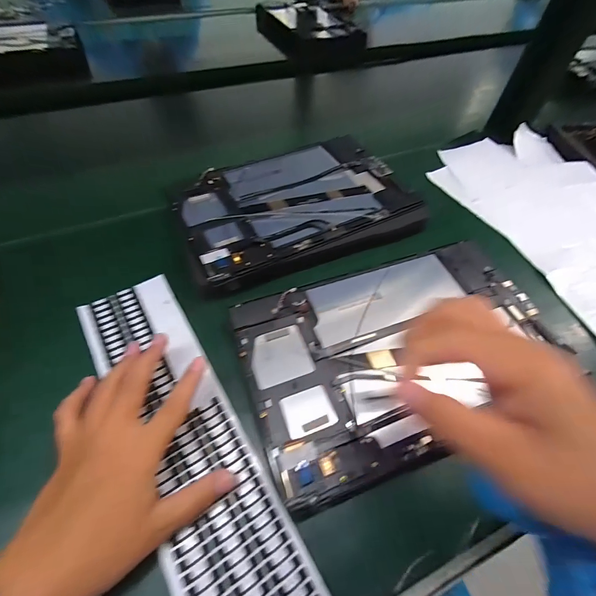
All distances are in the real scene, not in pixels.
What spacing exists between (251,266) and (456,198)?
276mm

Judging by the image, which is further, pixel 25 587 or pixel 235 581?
pixel 235 581

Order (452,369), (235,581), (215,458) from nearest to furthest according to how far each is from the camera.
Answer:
(452,369) < (235,581) < (215,458)

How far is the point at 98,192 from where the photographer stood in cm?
128.7

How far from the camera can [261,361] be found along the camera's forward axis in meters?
0.24

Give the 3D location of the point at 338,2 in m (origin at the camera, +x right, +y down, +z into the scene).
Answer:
(0.101, -0.744, 0.831)

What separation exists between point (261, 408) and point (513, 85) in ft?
1.71

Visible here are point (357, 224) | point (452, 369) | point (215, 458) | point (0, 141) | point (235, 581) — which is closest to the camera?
point (452, 369)

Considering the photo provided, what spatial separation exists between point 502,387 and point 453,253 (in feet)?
0.68

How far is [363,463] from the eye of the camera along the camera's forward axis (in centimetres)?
20.4

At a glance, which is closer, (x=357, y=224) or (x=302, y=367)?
(x=302, y=367)

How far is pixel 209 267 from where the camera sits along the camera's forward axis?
286 millimetres

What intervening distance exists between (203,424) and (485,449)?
181 mm

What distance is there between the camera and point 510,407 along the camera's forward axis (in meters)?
0.12

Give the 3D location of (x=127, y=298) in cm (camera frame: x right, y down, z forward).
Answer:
(-15.2, 0.1, 29.5)

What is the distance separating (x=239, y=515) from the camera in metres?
0.21

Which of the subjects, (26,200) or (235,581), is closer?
(235,581)

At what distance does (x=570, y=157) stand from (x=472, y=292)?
32.4 centimetres

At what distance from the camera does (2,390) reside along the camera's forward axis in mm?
261

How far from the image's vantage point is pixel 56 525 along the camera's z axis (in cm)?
16.7

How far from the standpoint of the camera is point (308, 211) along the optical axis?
333mm

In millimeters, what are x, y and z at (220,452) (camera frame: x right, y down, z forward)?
(-53, 106, 227)

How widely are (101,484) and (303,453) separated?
11.3cm
